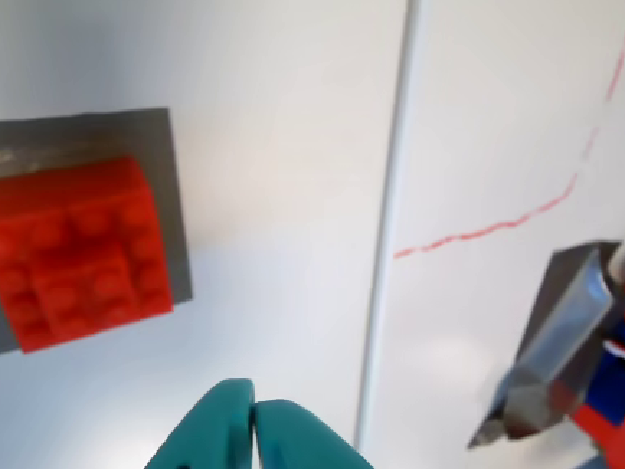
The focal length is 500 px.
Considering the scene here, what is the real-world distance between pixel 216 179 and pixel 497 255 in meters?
0.109

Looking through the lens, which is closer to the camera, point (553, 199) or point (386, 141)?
point (386, 141)

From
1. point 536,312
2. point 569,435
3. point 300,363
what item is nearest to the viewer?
point 300,363

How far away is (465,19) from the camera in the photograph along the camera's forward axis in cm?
12.5

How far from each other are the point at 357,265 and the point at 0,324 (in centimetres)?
9.4

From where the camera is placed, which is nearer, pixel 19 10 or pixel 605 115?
pixel 19 10

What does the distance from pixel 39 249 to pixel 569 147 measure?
0.508 ft

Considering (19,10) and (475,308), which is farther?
(475,308)

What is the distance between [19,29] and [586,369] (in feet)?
0.793

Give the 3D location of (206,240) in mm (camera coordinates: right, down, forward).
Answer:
(-26, 2, 123)

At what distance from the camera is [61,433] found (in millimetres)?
132

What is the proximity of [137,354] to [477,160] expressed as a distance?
110mm

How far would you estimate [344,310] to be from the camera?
6.27 inches

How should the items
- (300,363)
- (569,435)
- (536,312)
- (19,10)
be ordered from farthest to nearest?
1. (569,435)
2. (536,312)
3. (300,363)
4. (19,10)

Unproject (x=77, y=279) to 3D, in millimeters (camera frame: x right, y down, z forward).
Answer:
(-40, 8, 84)

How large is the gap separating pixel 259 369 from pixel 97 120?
90mm

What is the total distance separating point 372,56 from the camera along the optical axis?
0.119 meters

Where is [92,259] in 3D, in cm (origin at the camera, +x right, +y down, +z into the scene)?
(-3.8, 0.4, 8.5)

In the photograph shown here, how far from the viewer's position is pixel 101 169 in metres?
0.099

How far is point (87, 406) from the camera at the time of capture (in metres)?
0.131

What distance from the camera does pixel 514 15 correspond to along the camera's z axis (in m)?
0.131

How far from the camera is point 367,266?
154 millimetres

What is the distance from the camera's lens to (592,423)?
242 millimetres
